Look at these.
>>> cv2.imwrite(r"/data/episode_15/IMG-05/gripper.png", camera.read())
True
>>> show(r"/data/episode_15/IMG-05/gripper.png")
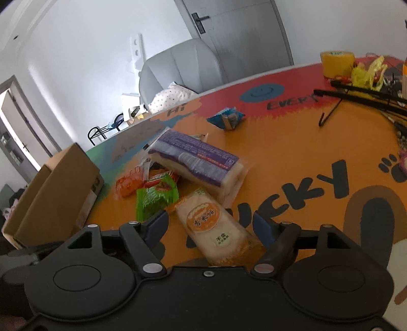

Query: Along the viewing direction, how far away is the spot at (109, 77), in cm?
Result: 178.7 cm
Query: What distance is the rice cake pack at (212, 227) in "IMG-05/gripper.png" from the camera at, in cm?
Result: 14.9 cm
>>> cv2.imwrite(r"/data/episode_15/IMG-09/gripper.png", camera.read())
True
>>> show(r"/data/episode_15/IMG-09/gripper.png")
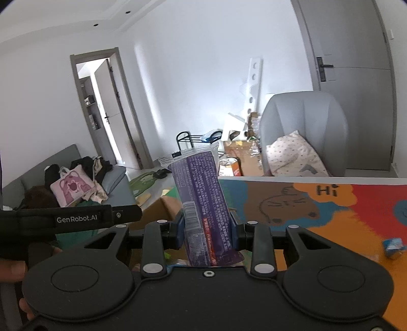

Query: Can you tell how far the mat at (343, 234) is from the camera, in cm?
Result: 26.1 cm
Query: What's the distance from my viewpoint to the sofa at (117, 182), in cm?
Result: 157.2 cm
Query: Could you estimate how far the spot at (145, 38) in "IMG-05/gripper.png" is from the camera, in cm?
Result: 152.9 cm
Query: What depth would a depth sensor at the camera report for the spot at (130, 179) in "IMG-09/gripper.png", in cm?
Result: 281.0 cm
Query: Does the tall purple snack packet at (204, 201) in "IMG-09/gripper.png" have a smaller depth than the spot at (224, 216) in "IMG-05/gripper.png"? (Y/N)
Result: Y
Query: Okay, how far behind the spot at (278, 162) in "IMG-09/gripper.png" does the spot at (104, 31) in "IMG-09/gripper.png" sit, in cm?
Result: 111.6 cm
